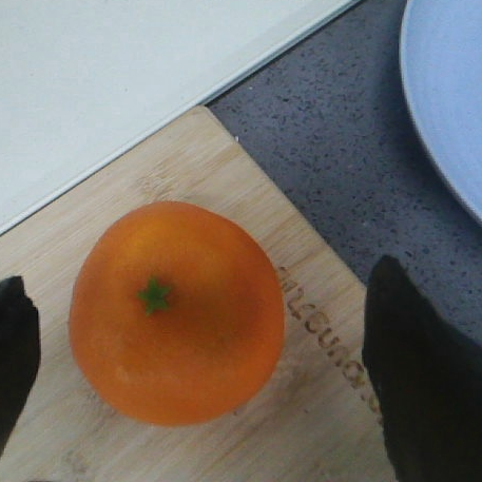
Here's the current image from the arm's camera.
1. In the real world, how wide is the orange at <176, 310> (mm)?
72 millimetres wide.
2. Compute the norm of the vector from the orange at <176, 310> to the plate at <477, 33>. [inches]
It comes to 8.2 inches.
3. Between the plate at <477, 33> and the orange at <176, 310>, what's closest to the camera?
The nearer one is the orange.
